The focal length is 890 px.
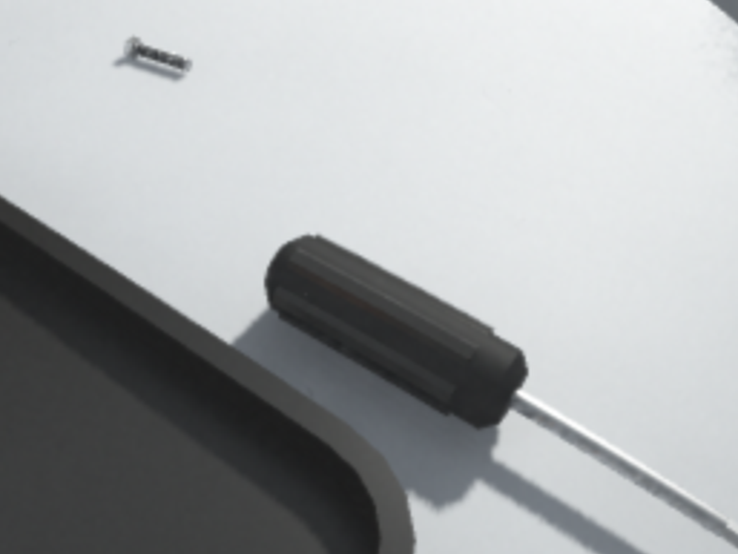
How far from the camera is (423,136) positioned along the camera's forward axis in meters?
0.252

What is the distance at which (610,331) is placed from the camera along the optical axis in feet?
0.681

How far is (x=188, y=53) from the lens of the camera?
0.271 m

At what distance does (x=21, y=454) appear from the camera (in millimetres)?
157

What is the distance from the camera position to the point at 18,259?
19.3cm

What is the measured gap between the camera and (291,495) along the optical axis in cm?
16.0

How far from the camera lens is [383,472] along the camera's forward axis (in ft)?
0.512

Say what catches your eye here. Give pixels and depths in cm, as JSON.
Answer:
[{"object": "screwdriver", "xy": [446, 360], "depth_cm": 17.1}, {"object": "bolt", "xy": [159, 55], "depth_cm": 26.0}]
